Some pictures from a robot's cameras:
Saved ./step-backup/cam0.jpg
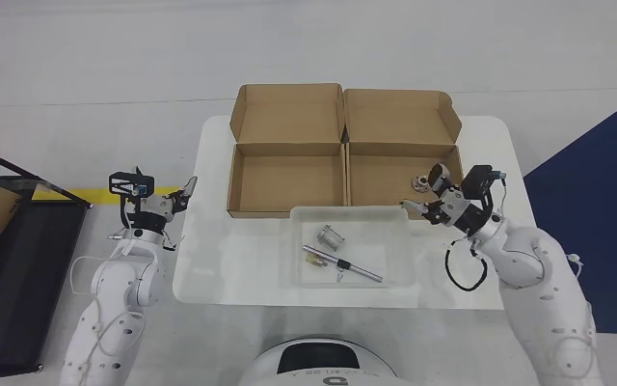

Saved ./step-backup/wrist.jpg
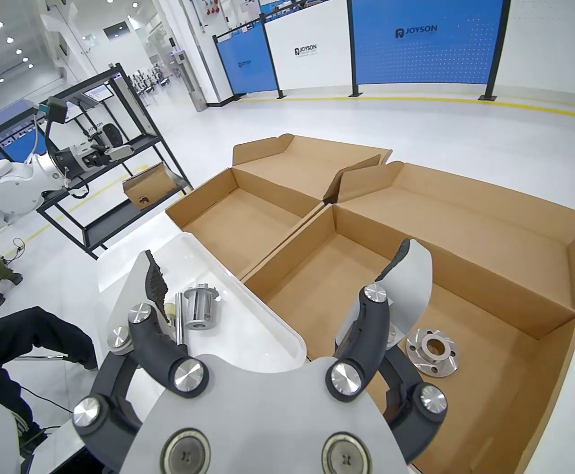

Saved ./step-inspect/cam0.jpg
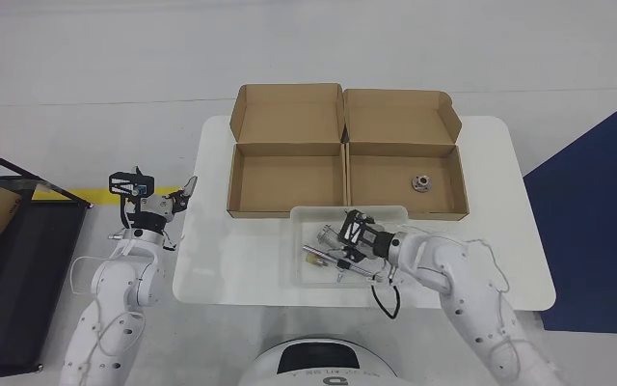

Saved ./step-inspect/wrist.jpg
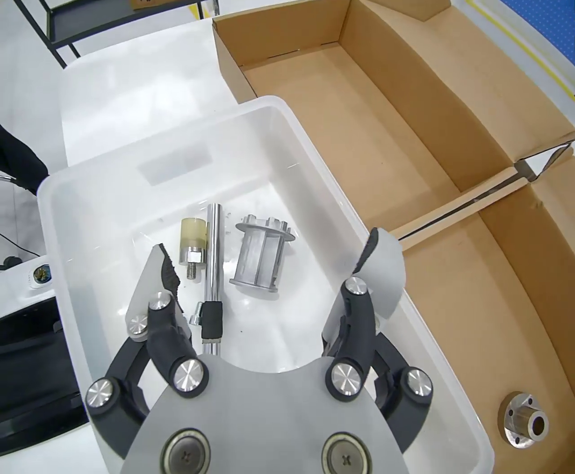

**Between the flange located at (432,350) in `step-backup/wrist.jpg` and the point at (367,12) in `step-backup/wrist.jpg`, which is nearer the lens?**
The flange located at (432,350) in `step-backup/wrist.jpg` is the nearer one.

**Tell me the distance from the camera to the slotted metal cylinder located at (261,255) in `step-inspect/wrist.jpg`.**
8.1 in, roughly.

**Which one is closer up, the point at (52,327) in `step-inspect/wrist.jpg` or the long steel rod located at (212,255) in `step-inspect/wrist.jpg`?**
The long steel rod located at (212,255) in `step-inspect/wrist.jpg`, by the look of it.

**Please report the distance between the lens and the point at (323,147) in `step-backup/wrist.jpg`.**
About 23.7 in.

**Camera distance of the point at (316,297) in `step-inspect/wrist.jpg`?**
Roughly 8.8 in from the viewpoint.

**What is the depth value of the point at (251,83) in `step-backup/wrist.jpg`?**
Roughly 158.5 in from the viewpoint.

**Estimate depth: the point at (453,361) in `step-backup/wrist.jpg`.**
9.0 in from the camera.

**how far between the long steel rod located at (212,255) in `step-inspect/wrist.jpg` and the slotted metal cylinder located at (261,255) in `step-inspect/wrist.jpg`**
Looks like 2.2 in.

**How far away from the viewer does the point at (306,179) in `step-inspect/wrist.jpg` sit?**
Approximately 7.4 in.

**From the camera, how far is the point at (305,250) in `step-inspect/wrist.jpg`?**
9.4 in.

